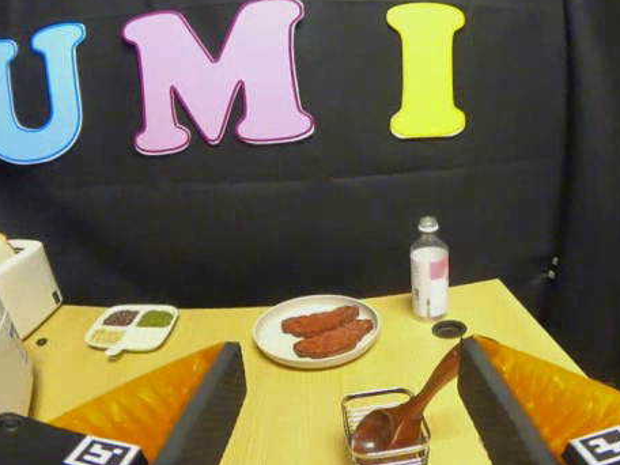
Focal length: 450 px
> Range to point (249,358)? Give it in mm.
680
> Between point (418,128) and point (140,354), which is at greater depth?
point (418,128)
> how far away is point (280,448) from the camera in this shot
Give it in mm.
479
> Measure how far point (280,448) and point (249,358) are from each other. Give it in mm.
221
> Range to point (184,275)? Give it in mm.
943
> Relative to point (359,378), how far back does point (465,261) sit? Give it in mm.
419
